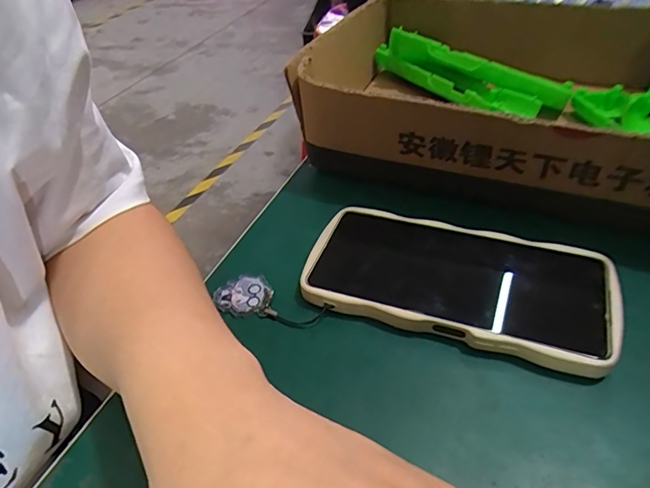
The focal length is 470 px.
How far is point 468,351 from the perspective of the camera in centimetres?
24.7

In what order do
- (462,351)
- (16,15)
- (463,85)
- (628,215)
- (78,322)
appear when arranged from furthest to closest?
(463,85) → (628,215) → (462,351) → (78,322) → (16,15)

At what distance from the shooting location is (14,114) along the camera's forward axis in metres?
0.181

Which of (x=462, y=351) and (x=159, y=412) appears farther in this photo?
(x=462, y=351)

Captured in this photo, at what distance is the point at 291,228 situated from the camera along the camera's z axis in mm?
331

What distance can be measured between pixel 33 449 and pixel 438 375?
19.2cm

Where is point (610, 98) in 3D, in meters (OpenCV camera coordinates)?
(0.228, -0.116, 0.376)

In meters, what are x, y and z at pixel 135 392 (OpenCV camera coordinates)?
(-0.068, 0.053, 0.168)

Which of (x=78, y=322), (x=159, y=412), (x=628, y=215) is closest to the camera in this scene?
(x=159, y=412)

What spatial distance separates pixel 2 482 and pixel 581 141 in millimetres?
329

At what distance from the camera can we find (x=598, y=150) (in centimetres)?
26.1

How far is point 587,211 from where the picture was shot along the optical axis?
0.958ft

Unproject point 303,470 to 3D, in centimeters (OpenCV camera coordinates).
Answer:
(-0.6, 6.2, 13.0)

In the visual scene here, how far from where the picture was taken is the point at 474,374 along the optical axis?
237 millimetres

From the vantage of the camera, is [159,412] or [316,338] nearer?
[159,412]

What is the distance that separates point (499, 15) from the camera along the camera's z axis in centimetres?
42.4

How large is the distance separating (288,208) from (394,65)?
201 mm

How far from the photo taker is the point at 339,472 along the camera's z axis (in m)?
0.131

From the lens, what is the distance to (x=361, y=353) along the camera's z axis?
0.253 metres

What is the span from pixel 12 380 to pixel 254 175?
1.610 meters

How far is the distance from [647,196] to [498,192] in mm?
82

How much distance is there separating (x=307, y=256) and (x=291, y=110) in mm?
1711
